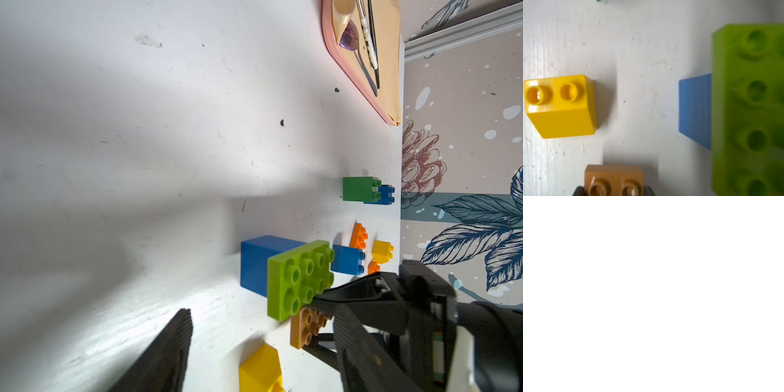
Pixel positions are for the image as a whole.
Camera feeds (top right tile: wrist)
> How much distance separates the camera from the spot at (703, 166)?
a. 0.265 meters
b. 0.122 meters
b
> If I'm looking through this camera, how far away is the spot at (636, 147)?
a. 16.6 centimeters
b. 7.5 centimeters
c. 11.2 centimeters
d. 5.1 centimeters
c
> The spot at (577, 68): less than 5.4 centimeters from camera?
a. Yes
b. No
b
